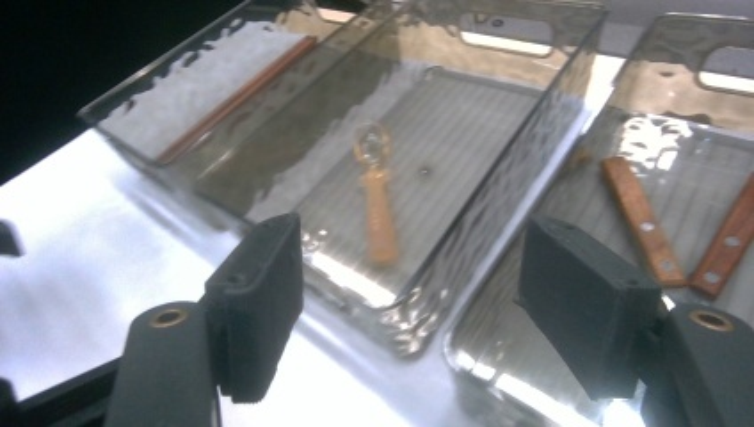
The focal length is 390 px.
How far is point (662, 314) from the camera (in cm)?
6.6
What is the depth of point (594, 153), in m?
0.276
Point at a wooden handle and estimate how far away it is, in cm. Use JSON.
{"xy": [625, 182], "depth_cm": 24.7}
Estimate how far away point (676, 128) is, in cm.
27.9
